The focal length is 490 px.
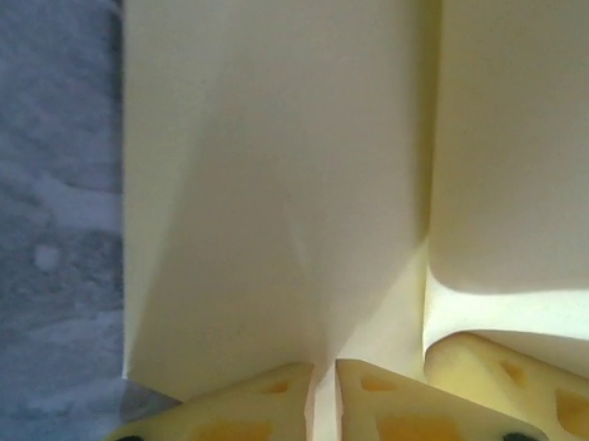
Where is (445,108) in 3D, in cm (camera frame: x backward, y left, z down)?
(-8.1, -2.5, -1.9)

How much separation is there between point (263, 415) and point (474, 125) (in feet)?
0.182

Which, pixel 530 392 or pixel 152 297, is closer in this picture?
pixel 152 297

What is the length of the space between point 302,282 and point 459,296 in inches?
1.59

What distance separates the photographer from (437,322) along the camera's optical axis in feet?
0.362

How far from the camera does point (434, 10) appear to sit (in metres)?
0.071

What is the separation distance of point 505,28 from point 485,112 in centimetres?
1.3

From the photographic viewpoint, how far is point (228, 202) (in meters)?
0.063

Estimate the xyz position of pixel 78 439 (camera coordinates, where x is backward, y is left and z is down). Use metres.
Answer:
(-0.065, 0.028, 0.028)

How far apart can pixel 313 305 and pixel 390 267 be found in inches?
0.76

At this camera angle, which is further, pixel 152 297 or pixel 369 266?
pixel 369 266

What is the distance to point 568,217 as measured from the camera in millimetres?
81

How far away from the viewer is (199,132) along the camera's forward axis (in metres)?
0.057

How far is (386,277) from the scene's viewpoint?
96 mm

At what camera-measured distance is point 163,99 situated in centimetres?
5.2

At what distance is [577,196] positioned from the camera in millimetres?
78

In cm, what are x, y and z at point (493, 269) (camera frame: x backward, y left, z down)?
(-9.5, -3.9, 1.0)

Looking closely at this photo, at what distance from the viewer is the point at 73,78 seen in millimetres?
46

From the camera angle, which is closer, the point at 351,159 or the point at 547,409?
the point at 351,159

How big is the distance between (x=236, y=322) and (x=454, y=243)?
0.046 meters

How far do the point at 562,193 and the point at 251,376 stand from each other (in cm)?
5.9
